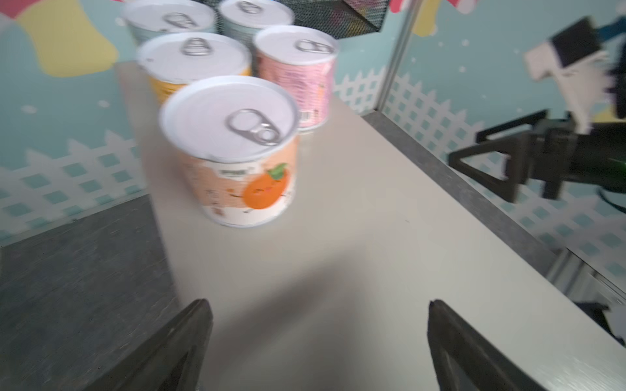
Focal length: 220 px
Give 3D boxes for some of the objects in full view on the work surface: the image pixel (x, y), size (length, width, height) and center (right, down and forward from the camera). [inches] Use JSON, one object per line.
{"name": "orange tin can", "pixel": [235, 138], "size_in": [2.9, 2.8, 2.5], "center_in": [-1.9, -1.0, 5.9]}

